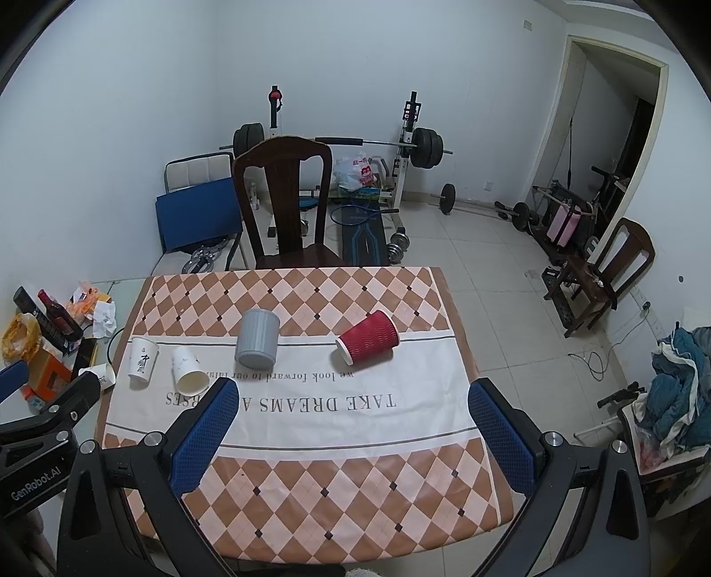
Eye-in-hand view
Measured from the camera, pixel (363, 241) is 1.778m away.
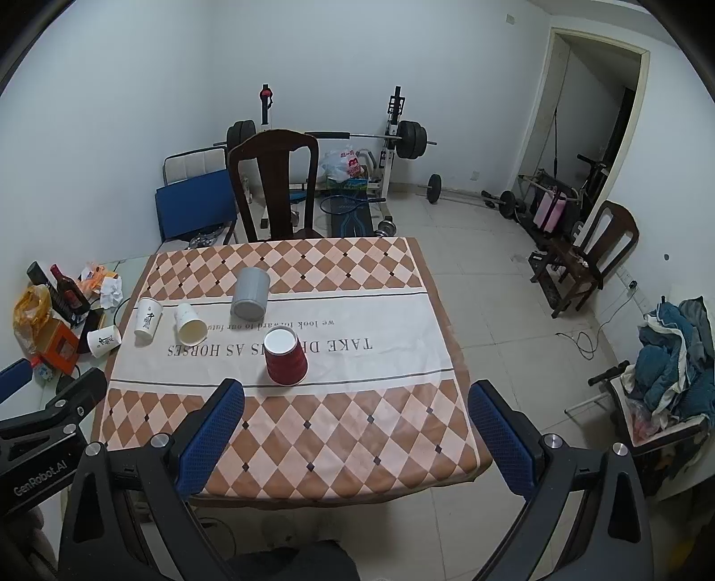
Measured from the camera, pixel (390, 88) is 1.755m away.
